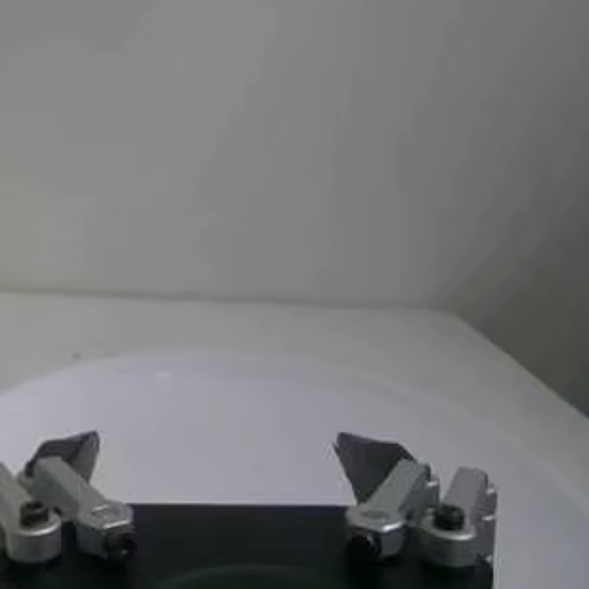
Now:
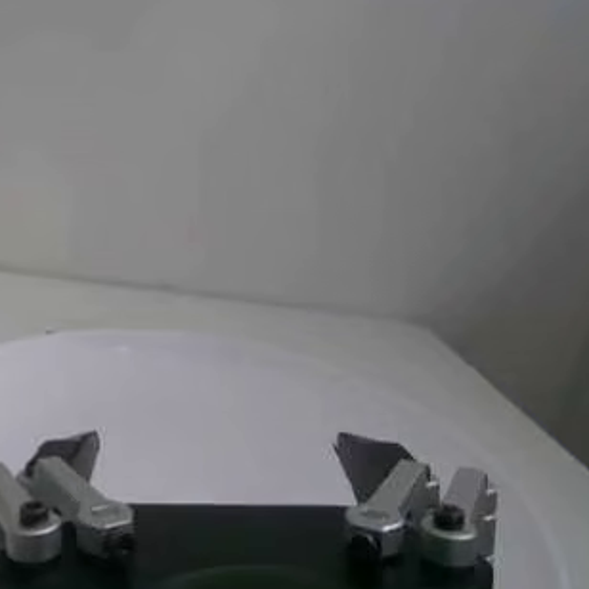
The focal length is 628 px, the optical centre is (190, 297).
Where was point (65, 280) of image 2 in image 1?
[88, 297]
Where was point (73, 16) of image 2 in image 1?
[74, 32]
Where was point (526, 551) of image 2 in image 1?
out of view
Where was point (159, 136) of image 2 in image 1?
[170, 145]
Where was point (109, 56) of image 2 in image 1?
[114, 69]
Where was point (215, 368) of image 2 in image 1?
[249, 383]
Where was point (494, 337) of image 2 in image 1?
[525, 318]
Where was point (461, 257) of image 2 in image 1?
[487, 240]
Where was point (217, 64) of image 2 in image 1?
[223, 67]
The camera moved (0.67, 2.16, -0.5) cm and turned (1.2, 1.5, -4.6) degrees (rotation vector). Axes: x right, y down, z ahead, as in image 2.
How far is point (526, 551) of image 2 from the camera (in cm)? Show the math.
In image 1: out of view, so can't triangulate
Depth ≈ 26.4 cm
